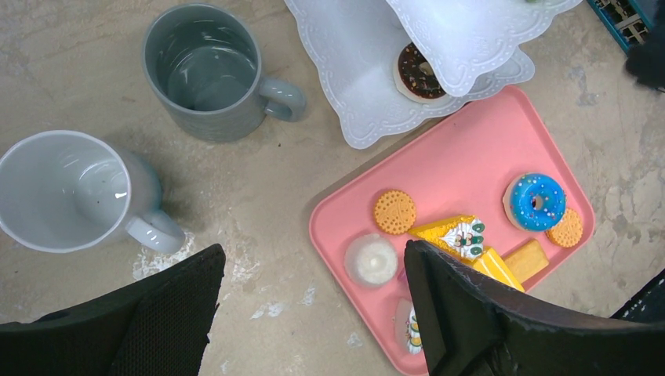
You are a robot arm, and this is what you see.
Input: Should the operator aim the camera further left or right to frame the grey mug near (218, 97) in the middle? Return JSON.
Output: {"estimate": "left"}
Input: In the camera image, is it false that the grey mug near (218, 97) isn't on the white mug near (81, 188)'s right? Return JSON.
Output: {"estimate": "yes"}
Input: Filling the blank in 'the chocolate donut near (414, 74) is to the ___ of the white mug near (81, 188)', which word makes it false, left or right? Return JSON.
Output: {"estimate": "left"}
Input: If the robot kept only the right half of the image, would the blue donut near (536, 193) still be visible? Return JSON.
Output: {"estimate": "yes"}
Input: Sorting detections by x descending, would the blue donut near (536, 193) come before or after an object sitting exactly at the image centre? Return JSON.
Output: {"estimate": "before"}
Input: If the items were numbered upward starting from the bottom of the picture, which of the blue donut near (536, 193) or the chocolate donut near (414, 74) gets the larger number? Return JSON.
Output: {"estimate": "the chocolate donut"}
